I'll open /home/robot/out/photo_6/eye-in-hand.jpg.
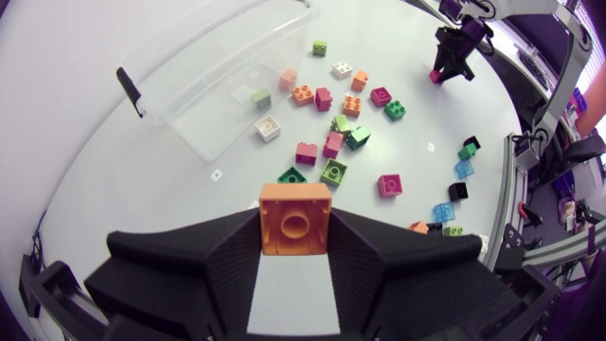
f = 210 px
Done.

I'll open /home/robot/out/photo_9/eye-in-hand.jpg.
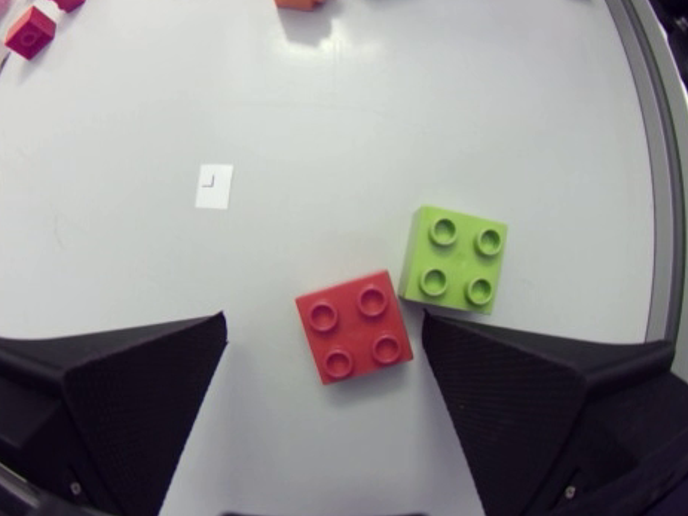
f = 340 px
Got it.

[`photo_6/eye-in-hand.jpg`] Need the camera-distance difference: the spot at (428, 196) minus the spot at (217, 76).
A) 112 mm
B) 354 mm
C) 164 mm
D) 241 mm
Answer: A
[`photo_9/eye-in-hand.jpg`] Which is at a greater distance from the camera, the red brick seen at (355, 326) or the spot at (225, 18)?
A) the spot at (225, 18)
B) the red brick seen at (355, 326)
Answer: A
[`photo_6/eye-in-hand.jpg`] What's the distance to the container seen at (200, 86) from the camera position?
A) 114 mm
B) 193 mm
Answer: B
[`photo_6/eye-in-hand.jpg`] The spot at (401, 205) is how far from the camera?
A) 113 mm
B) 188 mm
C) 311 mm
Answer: C
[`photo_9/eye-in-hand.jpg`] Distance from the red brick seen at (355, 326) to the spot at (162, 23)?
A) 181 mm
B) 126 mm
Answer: A
